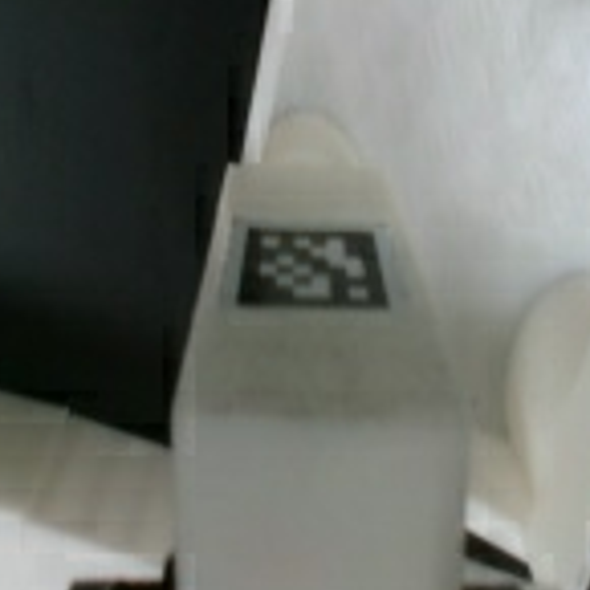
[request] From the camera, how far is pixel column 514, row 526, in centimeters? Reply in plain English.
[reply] I'd say 14.5 cm.
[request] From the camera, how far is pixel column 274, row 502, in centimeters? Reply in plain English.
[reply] I'd say 6.8 cm.
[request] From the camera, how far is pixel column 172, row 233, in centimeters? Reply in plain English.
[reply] I'd say 15.5 cm.
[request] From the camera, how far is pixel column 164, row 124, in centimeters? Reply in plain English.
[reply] I'd say 15.0 cm.
